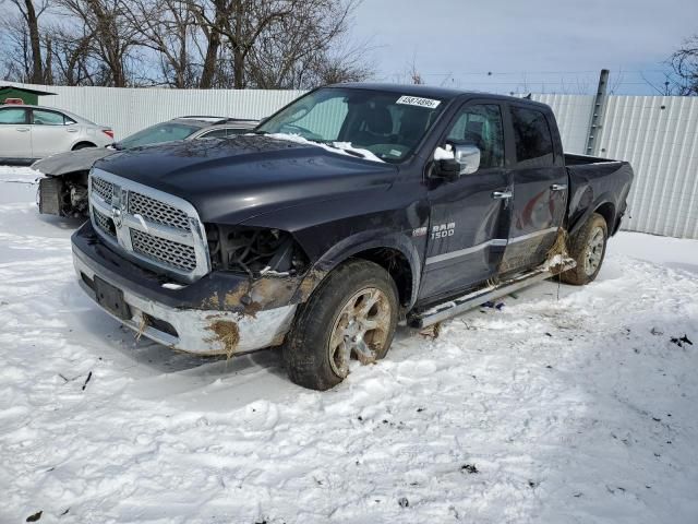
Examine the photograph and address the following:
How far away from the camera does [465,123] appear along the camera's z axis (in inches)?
171

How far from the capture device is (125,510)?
8.05ft

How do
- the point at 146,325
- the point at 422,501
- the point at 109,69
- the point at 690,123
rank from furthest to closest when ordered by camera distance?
the point at 109,69, the point at 690,123, the point at 146,325, the point at 422,501

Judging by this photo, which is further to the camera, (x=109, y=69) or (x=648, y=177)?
(x=109, y=69)

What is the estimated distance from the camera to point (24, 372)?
3508mm

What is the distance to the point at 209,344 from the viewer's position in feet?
10.2

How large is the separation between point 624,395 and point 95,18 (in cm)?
2747

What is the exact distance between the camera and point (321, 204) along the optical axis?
127 inches

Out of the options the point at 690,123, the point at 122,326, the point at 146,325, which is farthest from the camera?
the point at 690,123

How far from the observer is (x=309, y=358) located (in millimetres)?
3375

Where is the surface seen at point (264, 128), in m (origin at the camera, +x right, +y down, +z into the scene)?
(-0.70, -1.11, 4.82)

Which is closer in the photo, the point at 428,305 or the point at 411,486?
the point at 411,486

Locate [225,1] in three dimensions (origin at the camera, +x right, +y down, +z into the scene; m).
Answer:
(-4.80, -10.08, 22.42)

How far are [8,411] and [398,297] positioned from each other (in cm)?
240

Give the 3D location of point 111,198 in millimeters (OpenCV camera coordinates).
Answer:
(-1458, -392, 3557)

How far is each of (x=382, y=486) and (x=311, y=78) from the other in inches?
929

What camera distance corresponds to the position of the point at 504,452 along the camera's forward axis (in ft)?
10.2

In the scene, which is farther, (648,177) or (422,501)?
(648,177)

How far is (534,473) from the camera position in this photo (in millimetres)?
2949

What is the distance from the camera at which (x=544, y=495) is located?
9.12ft

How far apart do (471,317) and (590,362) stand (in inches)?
43.6

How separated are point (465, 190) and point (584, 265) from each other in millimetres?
2813

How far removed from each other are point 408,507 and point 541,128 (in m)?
3.84
